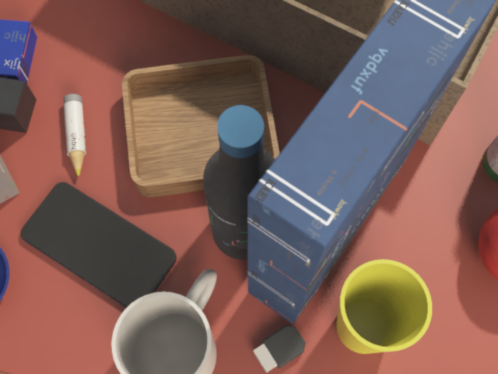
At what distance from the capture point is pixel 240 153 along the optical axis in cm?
43.9

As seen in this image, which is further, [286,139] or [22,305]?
[286,139]

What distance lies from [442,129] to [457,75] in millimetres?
64

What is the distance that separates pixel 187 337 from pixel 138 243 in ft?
0.326

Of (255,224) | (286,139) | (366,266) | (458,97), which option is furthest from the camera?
(286,139)

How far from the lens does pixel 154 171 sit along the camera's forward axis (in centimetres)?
67.0

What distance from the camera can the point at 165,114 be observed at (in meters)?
0.691

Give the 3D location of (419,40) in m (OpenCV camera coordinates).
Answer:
(0.103, -0.088, 0.411)

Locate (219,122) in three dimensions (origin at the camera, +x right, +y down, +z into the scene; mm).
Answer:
(-19, -41, 437)

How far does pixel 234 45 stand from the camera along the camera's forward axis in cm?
71.7

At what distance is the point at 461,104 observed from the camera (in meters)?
0.699

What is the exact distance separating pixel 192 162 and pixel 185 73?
3.63 inches

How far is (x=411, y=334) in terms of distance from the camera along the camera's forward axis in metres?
0.531

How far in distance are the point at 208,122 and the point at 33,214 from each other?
19.2 centimetres

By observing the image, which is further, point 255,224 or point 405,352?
point 405,352

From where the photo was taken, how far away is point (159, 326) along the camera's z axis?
0.617m

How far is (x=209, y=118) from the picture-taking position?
690 mm
